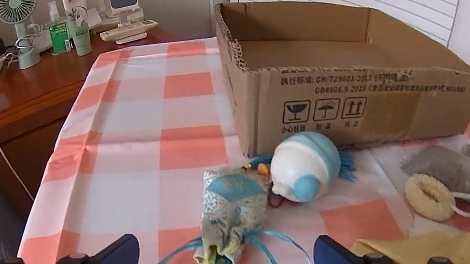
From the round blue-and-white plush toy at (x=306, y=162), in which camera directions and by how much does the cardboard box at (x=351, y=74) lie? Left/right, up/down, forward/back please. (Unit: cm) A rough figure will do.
Right 4 centimetres, up 6 centimetres, forward 1 centimetre
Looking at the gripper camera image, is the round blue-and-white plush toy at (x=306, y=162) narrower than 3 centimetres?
No
